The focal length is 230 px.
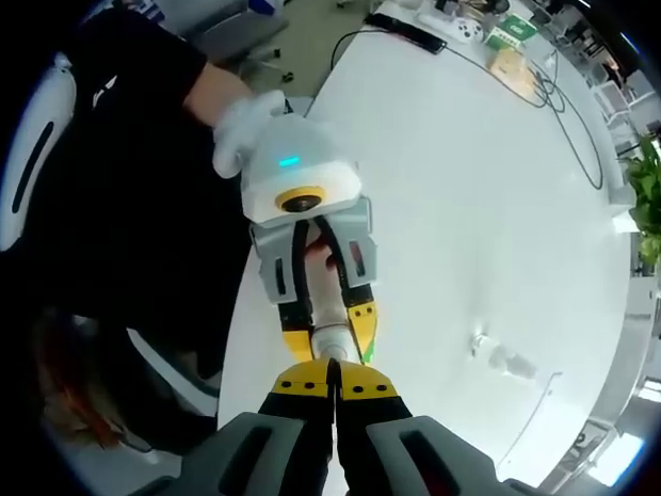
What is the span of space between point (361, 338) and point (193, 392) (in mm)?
322

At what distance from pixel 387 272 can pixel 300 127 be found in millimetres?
180

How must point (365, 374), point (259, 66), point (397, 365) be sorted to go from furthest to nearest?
point (259, 66) > point (397, 365) > point (365, 374)

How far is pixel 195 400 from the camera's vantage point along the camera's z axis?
0.868 ft

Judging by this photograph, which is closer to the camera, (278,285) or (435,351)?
(278,285)

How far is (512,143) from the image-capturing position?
259mm

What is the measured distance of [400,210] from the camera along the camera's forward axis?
245 millimetres

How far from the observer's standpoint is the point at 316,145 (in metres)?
0.101

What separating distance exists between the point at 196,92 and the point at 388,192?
32.9 cm

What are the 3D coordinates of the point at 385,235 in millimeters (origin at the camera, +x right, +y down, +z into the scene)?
(60, -14, 243)

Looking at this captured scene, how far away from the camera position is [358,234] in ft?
0.535

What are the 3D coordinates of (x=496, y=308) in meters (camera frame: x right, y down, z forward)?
(0.222, 0.081, 0.237)

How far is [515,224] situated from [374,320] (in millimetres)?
267

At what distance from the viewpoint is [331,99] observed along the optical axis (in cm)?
25.6

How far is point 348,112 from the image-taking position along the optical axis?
254 millimetres

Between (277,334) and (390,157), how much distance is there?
24.3 centimetres

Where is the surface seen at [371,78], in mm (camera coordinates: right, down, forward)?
(56, -250, 261)

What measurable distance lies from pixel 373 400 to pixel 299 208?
9.9 centimetres

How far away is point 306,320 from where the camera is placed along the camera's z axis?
160 millimetres

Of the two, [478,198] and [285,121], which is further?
[478,198]

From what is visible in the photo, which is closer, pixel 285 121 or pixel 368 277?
pixel 285 121

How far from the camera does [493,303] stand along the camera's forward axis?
23.8 cm

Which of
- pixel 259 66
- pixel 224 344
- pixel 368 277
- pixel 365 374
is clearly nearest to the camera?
pixel 365 374
